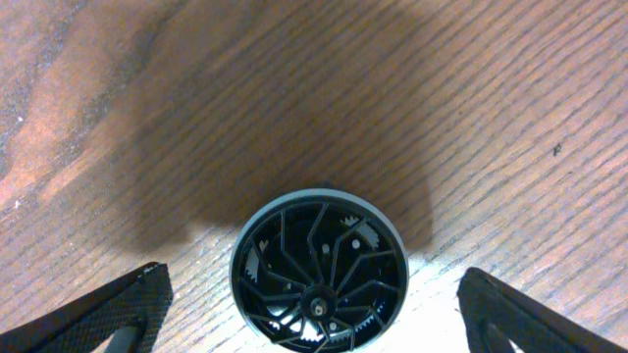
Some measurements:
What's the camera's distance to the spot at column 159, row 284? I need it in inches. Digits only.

3.6

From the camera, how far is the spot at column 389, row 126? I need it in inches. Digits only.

4.2

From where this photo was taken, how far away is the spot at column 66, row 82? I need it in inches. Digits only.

4.2

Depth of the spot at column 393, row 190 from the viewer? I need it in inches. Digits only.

4.3

